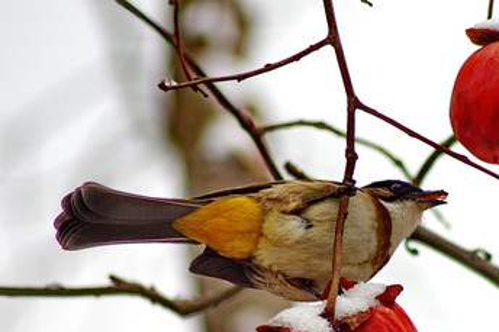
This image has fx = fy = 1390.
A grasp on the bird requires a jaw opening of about 60mm.
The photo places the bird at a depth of 832mm.
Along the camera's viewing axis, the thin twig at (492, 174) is 627mm out.
